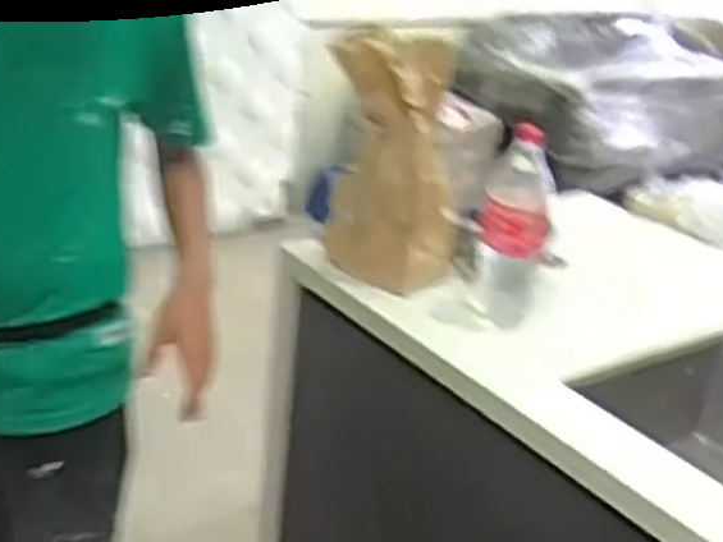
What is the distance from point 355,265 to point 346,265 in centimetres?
2.0

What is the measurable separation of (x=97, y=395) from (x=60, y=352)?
85 millimetres

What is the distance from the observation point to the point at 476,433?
1323mm

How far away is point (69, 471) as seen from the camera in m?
1.345

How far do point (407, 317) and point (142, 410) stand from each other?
0.792 m

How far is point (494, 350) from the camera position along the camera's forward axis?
1.562 meters

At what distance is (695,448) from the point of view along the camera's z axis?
1572mm

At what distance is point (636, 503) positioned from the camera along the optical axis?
3.746ft

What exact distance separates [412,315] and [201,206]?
15.15 inches

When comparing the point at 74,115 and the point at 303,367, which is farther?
the point at 303,367

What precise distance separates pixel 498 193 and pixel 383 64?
0.254 m

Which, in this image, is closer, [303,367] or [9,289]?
[9,289]

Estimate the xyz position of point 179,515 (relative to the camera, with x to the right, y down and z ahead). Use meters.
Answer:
(-0.386, 0.520, 2.059)

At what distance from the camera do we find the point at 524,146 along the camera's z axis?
54.06 inches

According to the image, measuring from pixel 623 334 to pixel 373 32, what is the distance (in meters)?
0.634

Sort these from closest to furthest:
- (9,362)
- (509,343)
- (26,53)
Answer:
1. (26,53)
2. (9,362)
3. (509,343)

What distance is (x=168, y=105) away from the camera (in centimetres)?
127.4

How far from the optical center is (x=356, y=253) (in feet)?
5.269

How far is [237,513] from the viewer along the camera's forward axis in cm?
203.3

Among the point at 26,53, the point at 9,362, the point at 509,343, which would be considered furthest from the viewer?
the point at 509,343

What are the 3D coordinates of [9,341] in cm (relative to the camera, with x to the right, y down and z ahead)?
(-46.3, 9.4, 127.8)

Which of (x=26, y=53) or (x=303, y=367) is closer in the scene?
(x=26, y=53)

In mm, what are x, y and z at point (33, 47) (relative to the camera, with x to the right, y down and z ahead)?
(-392, -267, 1161)
